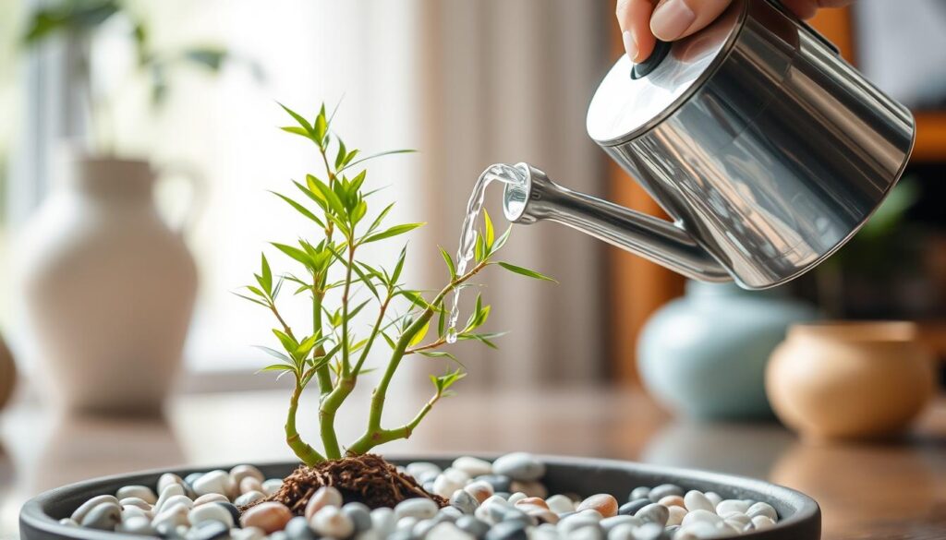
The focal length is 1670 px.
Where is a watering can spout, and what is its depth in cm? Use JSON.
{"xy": [608, 224], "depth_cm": 66.0}
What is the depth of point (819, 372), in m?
1.154
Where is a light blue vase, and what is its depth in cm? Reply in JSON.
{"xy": [715, 349], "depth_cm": 127.7}
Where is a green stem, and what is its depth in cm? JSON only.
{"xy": [395, 362], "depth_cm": 62.9}
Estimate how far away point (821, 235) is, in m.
0.664
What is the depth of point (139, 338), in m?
1.283
